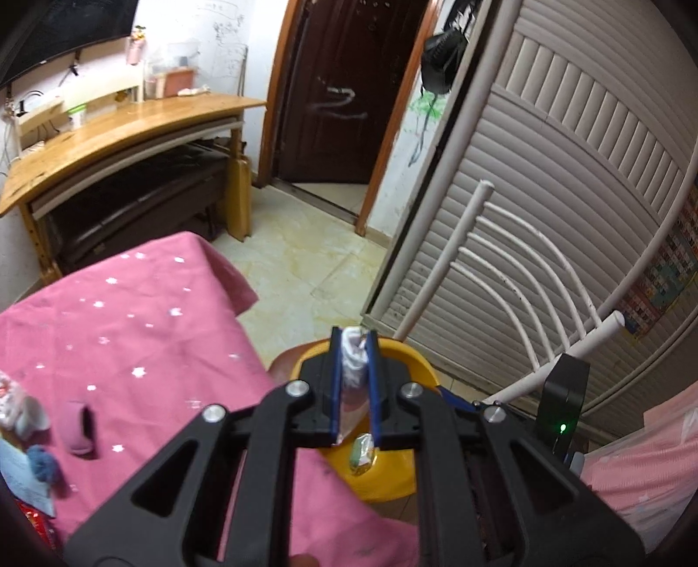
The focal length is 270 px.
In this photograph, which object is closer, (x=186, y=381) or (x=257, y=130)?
(x=186, y=381)

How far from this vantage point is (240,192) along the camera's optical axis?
1178 mm

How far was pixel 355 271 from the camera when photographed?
4.766 ft

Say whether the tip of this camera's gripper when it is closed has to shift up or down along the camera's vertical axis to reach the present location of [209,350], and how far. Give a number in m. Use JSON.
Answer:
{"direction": "down", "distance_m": 0.028}

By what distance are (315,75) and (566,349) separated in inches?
73.86

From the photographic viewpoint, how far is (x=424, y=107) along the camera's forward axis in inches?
43.18

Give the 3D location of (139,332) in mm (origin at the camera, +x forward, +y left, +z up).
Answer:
(184, 194, -51)

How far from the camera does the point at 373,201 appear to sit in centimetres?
153.5

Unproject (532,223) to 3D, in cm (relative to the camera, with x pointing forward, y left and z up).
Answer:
(62.8, -50.5, 14.8)

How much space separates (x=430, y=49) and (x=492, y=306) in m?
0.811

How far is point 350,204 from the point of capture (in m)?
1.922

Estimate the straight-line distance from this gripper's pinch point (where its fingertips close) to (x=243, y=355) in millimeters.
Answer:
124

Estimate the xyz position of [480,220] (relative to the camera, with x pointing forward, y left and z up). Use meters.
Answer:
(0.455, -0.239, 0.103)

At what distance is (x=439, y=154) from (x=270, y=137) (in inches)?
54.48

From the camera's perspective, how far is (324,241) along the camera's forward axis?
156.9 cm

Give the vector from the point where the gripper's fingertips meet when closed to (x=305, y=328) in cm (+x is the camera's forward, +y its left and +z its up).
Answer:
(99.3, 20.1, -18.8)

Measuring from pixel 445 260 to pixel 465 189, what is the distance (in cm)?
29.1

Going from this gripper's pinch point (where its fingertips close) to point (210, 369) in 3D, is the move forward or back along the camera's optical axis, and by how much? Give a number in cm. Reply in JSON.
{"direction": "forward", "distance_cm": 5.7}

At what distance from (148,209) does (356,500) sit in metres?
1.075

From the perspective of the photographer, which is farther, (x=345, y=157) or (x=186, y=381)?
(x=345, y=157)

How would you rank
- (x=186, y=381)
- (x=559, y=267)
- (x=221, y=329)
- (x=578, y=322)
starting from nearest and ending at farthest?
(x=186, y=381), (x=221, y=329), (x=578, y=322), (x=559, y=267)

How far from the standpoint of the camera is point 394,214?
4.995ft

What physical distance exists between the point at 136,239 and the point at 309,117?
1374 mm

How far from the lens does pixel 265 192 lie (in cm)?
180.1

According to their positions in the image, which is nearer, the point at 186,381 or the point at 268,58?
the point at 186,381

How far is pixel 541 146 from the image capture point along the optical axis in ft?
1.665

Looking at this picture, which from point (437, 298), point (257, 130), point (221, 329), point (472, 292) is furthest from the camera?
point (257, 130)
